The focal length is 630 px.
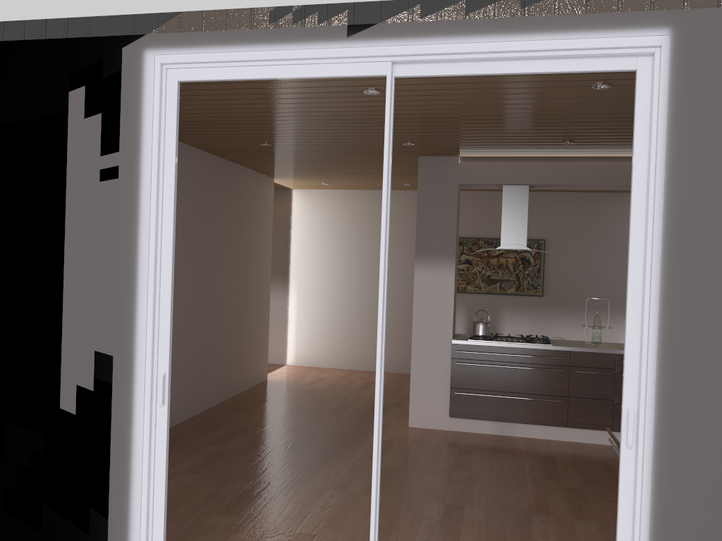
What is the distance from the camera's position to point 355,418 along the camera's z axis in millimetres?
6519

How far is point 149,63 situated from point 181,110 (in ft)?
5.27

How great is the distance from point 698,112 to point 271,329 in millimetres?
7811

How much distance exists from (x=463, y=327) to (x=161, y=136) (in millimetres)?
6646

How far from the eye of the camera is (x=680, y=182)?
252 centimetres

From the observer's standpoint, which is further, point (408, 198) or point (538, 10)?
point (408, 198)

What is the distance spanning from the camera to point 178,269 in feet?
19.5

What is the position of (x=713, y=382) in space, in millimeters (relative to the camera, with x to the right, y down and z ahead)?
(1409, 447, 2502)

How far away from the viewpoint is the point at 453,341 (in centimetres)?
607

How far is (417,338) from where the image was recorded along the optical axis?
6.22 meters

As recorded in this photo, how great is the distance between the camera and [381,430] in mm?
2849

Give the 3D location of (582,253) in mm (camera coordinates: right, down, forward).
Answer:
(3066, -230, 8674)

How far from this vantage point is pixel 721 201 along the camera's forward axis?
2.49 m

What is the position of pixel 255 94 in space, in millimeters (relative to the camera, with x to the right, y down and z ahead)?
(-684, -1147, 4059)

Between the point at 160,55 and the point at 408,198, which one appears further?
the point at 408,198

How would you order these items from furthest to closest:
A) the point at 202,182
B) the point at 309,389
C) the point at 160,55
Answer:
the point at 309,389
the point at 202,182
the point at 160,55

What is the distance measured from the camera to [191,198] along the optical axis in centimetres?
613

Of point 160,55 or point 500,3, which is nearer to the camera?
point 500,3

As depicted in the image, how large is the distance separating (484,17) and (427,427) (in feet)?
14.5

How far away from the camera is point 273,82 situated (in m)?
3.78

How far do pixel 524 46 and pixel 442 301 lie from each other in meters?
3.73

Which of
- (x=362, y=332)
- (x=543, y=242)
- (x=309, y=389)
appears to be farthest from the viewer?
(x=362, y=332)

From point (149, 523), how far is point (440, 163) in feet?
14.0
